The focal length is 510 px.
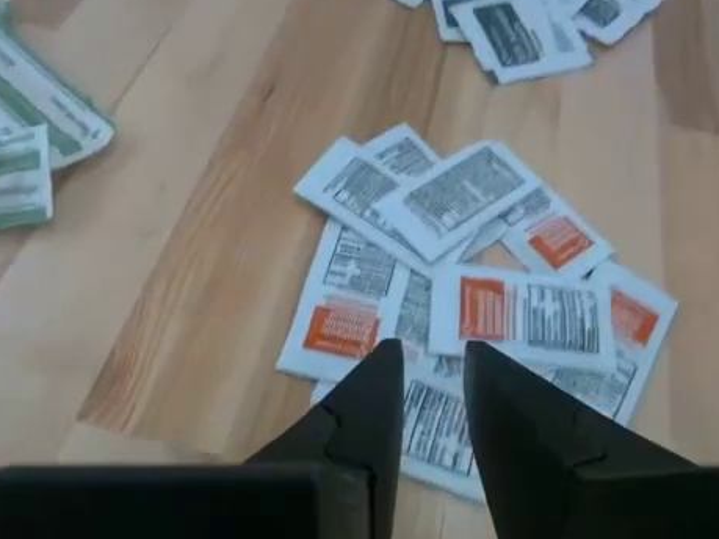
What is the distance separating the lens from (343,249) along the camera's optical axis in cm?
17.6

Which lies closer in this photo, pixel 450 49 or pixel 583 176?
pixel 583 176

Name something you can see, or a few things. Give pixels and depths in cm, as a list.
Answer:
- red-print packets [487, 295]: 16.9 cm

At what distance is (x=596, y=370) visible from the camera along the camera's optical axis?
160 millimetres

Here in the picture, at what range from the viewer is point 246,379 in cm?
15.6

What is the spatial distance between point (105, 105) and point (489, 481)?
0.20 m

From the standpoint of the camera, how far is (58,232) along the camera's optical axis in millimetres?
177

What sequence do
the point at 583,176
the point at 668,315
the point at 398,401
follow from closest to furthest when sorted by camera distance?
the point at 398,401 < the point at 668,315 < the point at 583,176

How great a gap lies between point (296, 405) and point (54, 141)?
0.13m

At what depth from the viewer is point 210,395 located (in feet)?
0.50

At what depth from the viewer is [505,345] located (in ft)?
0.53

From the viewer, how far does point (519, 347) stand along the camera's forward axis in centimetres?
16.1

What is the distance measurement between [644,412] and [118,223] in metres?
0.19

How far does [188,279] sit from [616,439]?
141mm

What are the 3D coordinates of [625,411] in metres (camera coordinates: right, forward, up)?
(0.084, 0.155, -0.045)

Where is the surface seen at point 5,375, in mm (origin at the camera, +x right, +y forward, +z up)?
(-104, 153, -31)

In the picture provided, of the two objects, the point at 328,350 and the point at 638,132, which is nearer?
the point at 328,350

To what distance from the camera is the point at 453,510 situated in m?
0.14
